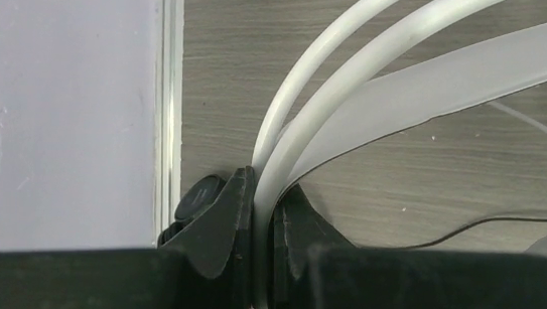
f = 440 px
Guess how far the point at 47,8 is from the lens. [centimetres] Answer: Looks like 45.1 cm.
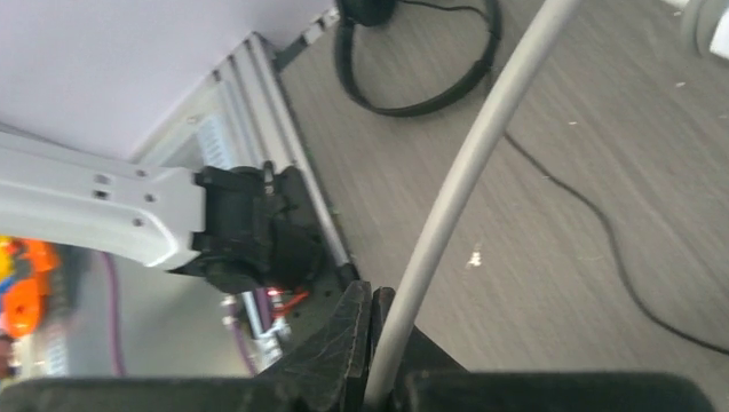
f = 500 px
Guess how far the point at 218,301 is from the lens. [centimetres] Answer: Looks like 54.3 cm.
